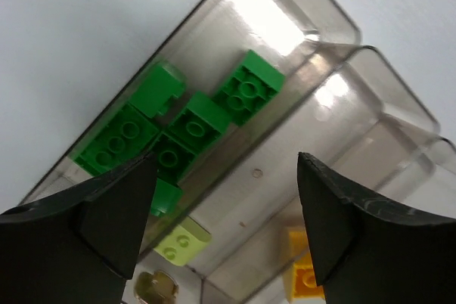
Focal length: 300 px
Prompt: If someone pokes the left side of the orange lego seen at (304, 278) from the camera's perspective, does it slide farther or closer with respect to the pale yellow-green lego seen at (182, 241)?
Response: farther

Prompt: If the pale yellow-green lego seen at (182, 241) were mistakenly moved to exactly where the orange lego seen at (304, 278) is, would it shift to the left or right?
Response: right

